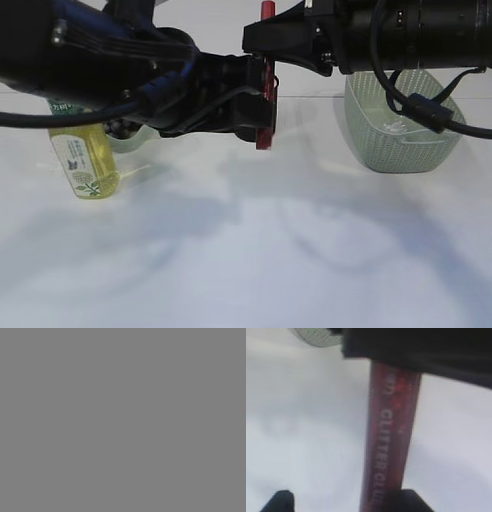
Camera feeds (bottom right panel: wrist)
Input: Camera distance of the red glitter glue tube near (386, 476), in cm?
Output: 11.6 cm.
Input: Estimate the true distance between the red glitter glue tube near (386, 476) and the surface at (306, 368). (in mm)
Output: 338 mm.
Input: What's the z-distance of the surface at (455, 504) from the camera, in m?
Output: 0.477 m.
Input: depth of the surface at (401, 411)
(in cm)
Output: 10.6 cm.
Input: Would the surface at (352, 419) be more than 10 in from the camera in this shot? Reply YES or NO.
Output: YES.
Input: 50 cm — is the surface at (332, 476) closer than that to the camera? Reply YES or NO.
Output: YES.
